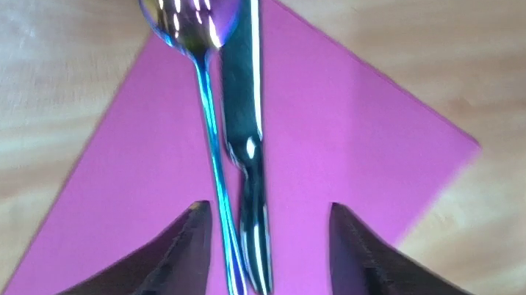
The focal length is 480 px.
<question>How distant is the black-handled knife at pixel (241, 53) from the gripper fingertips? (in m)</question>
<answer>roughly 0.084 metres</answer>
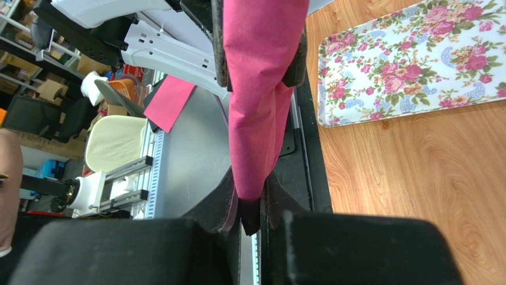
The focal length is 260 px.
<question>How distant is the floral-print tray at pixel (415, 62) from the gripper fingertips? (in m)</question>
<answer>roughly 0.423 metres</answer>
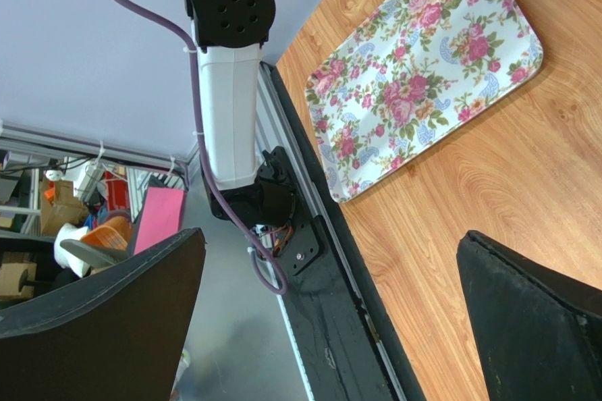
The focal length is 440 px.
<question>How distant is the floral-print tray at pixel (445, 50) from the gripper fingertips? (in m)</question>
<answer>roughly 0.402 metres</answer>
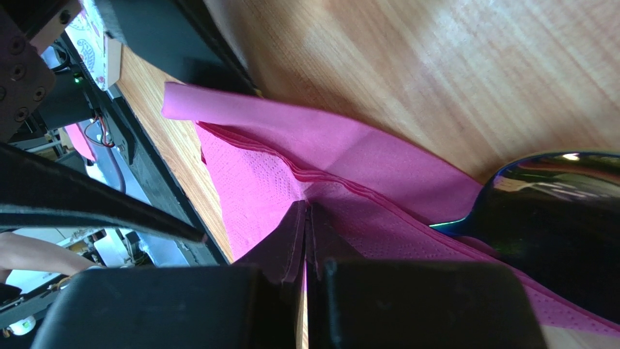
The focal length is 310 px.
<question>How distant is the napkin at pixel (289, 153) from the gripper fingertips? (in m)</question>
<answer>roughly 0.029 metres</answer>
